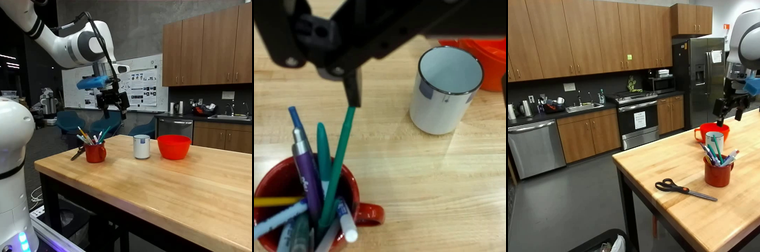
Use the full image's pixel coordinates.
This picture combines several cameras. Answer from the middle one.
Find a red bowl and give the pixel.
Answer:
(489, 68)

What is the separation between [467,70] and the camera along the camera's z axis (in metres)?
0.289

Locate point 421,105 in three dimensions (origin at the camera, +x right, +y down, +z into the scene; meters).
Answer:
(0.050, -0.024, 0.311)

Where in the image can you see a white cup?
(438, 109)

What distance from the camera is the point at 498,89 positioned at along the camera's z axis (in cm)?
37.8

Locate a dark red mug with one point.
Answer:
[272, 178]

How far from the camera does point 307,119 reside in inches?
13.99

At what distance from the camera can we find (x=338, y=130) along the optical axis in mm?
351

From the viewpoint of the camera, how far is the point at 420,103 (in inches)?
12.18

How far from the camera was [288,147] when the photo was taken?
13.08 inches

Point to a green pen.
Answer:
(339, 161)

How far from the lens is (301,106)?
36.6 centimetres

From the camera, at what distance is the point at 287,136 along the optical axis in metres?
0.340
